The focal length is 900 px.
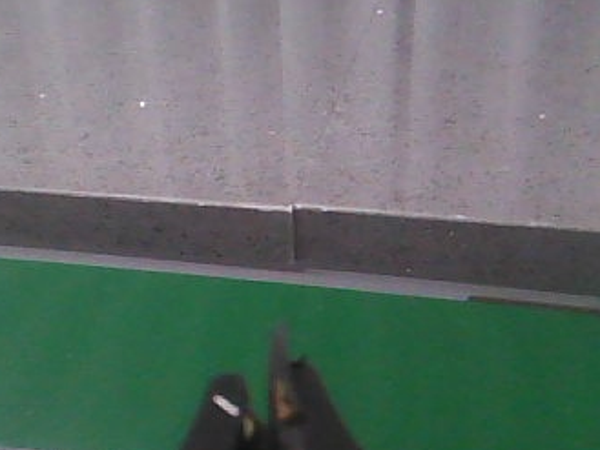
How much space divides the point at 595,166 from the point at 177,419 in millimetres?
321

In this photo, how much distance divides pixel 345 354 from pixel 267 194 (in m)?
0.140

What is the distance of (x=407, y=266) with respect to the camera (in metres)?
0.538

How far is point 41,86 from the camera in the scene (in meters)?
0.723

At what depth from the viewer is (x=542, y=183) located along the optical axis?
1.831 feet

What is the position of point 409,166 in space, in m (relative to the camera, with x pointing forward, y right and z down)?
(0.582, 0.070, -0.038)

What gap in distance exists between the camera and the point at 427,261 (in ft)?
1.749

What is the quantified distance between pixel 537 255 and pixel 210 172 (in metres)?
0.206

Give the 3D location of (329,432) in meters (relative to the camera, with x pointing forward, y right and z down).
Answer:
(0.096, 0.003, 0.022)

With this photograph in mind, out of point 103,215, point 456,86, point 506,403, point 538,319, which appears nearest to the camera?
point 506,403

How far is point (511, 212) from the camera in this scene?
52.4 cm

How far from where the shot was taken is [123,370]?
0.437 m

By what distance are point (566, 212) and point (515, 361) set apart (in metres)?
0.121

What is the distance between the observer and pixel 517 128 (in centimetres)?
63.6

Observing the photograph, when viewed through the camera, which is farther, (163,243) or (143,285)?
(163,243)

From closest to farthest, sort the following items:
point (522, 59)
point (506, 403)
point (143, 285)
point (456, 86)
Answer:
1. point (506, 403)
2. point (143, 285)
3. point (456, 86)
4. point (522, 59)

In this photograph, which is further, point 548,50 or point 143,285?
point 548,50

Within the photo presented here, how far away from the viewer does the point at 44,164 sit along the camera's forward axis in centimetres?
59.0

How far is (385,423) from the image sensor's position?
40.4 centimetres

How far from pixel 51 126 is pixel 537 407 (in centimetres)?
40.1

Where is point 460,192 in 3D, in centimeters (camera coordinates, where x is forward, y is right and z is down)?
(54.6, 9.6, -2.0)

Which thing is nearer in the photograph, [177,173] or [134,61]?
[177,173]

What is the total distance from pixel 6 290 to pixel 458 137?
1.038 feet
